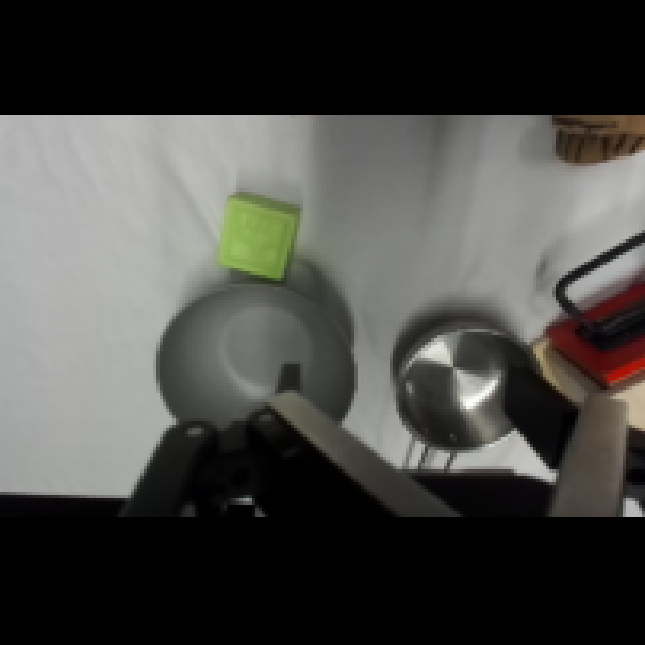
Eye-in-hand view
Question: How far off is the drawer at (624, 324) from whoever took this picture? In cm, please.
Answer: 31.6

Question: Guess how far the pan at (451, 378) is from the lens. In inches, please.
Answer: 15.4

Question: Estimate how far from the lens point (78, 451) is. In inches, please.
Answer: 17.3

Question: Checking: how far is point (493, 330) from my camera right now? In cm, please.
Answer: 34.0

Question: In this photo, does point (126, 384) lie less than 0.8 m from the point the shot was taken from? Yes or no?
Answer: yes

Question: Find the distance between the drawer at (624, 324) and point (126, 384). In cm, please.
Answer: 46.9

